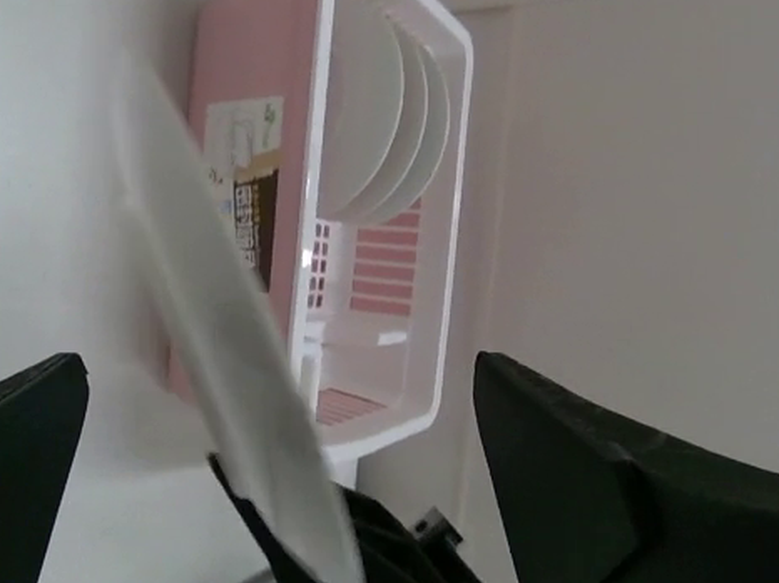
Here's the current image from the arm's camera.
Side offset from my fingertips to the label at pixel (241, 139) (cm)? 3.9 to the left
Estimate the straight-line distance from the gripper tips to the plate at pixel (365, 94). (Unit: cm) 37.7
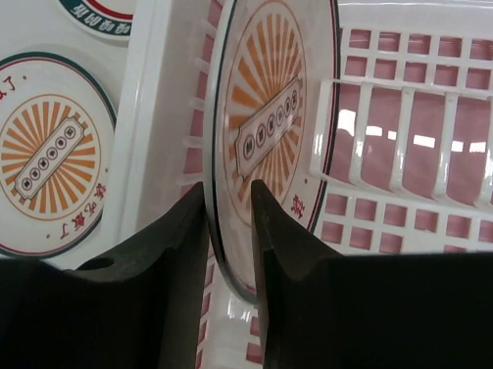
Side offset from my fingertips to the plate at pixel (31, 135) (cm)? 18.5 to the left
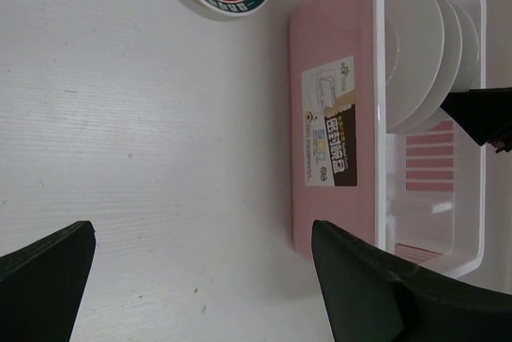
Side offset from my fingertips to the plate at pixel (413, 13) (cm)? 21.8 to the right
